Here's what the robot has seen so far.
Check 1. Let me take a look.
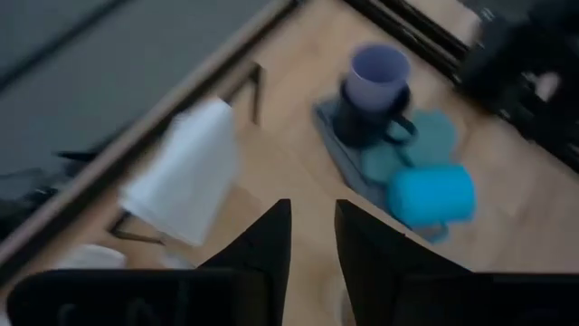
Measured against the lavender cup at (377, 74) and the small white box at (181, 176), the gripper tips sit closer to the small white box.
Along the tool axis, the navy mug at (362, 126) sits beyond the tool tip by 12.5 inches.
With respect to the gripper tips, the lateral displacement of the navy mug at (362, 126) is 3.5 inches to the right.
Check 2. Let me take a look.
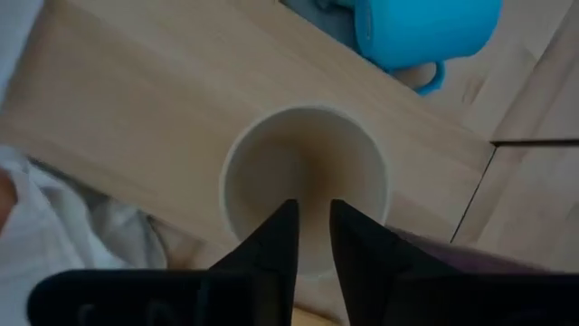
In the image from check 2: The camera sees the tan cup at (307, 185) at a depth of 8.0 inches.
